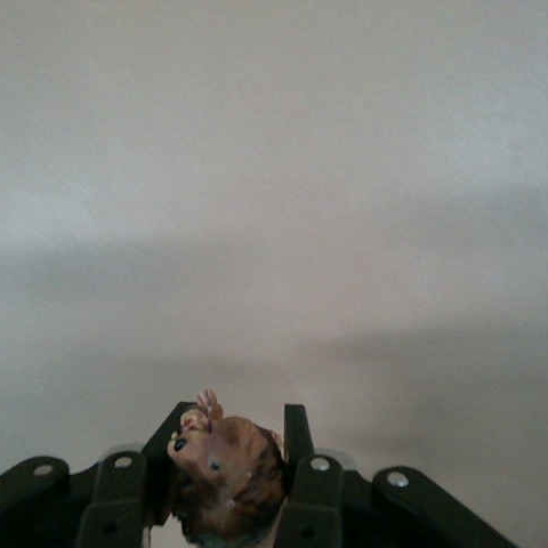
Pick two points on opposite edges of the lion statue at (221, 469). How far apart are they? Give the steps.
Actual span ≈ 3.1 cm
Opposite edges: (172, 469), (285, 469)
Span in pixels = 285 − 172 = 113 px
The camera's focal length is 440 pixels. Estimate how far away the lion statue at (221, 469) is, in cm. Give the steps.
Depth = focal length × actual span / span in pixels = 440 × 3.1 / 113 = 12.1 cm
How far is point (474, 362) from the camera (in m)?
0.244
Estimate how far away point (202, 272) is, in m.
0.256
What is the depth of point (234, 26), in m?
0.233
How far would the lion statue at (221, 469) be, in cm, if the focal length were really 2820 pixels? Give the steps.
Depth = focal length × actual span / span in pixels = 2820 × 3.1 / 113 = 77.4 cm
